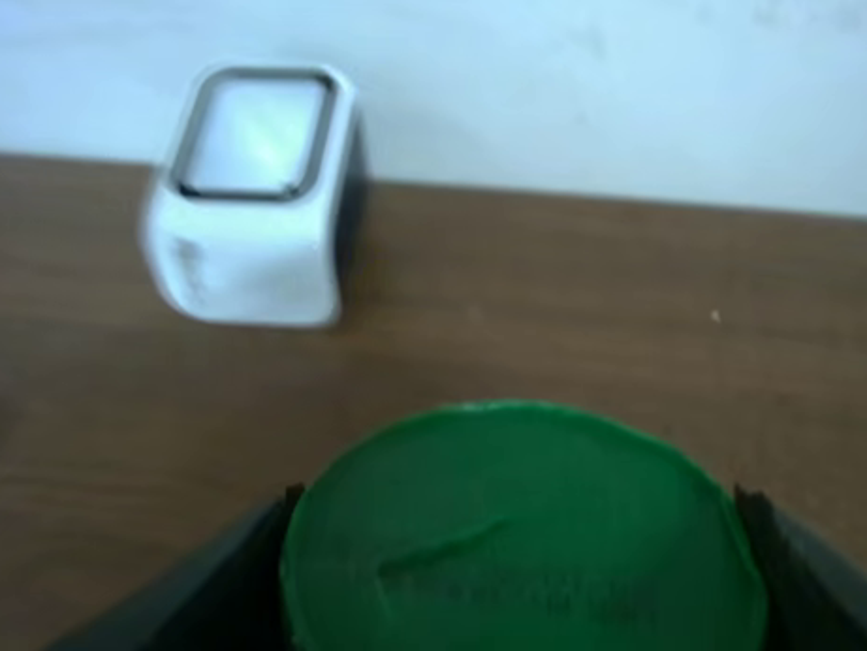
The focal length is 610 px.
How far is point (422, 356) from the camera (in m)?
0.30
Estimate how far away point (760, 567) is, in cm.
7.3
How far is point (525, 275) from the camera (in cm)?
34.7
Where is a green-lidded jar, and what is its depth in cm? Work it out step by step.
Location: (512, 527)
Edge pixels: (290, 525), (740, 525)
Apparent span = 740 − 290 = 450 px
True span ≈ 6.0 cm
Depth = focal length × true span ÷ apparent span = 610 × 6.0 ÷ 450 = 8.1 cm
